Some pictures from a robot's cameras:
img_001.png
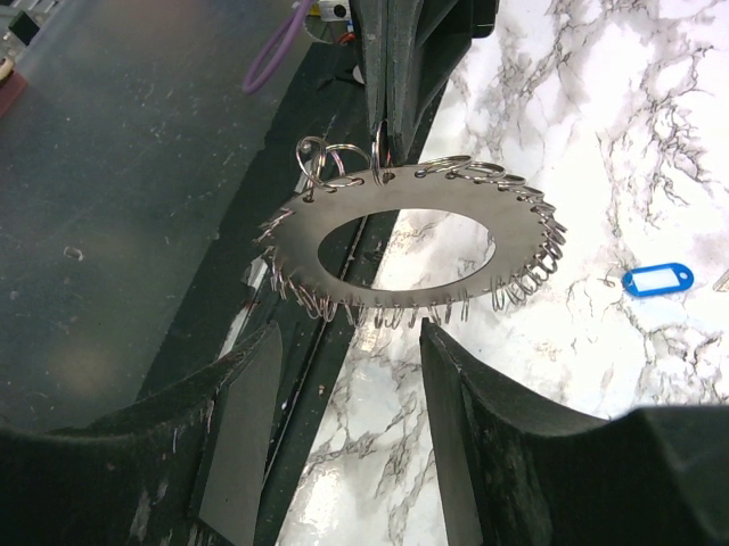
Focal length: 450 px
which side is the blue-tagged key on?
Right.
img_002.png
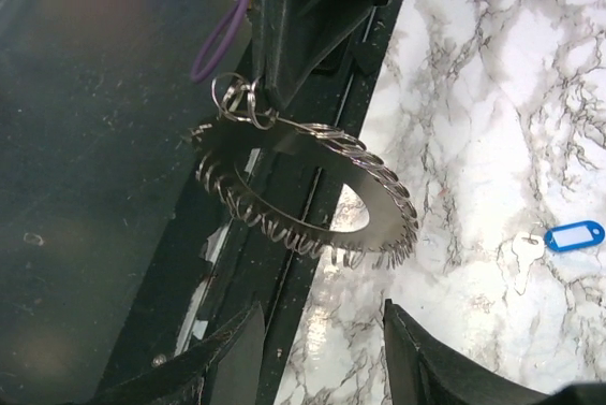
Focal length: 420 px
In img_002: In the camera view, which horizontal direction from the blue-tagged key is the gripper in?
Left.
